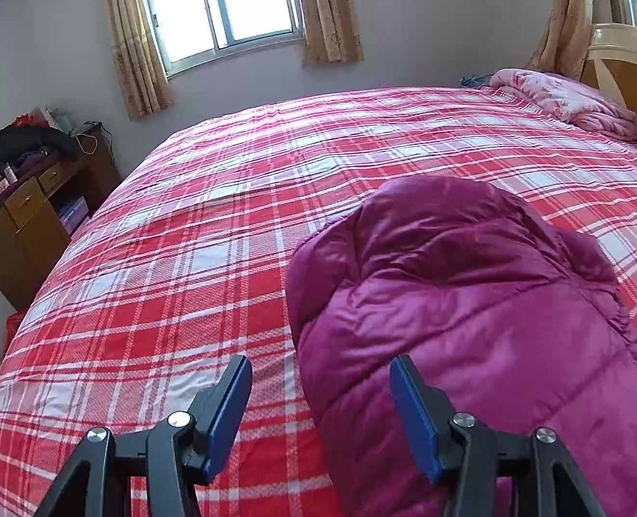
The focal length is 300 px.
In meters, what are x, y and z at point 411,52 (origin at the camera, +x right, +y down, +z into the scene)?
(0.610, -1.383, 1.568)

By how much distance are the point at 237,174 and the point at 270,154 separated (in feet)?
0.307

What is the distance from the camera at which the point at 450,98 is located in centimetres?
85.2

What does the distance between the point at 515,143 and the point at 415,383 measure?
0.619 meters

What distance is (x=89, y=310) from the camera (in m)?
0.279

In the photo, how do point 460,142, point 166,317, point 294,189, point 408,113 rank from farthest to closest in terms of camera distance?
1. point 408,113
2. point 460,142
3. point 294,189
4. point 166,317

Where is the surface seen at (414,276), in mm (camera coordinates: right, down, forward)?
(56, 10, 168)

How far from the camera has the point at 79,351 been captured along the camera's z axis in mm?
233

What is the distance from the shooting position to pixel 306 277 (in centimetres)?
19.1

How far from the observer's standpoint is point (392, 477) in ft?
0.301

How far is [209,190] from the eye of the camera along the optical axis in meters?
0.470

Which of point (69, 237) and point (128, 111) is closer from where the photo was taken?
point (69, 237)

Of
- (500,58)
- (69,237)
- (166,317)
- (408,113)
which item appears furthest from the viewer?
(500,58)

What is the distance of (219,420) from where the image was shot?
7.3 centimetres

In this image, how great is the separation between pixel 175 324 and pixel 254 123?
0.752 metres

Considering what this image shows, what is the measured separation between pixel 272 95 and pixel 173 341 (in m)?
1.886

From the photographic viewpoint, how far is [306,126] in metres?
0.690

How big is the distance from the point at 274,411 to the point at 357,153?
436mm

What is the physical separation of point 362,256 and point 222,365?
0.136 meters

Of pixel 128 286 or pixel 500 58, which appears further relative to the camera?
pixel 500 58

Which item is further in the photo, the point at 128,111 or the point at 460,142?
the point at 128,111

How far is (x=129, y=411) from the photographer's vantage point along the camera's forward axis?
0.599 feet

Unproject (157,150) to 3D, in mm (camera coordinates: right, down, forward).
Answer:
(-554, -388, 881)
